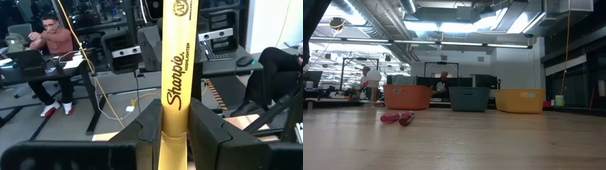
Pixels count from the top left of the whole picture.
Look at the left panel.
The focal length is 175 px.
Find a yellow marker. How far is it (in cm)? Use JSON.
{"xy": [178, 57], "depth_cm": 8.4}
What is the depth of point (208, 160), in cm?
6.4
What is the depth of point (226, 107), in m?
1.895
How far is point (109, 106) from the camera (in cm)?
232.2
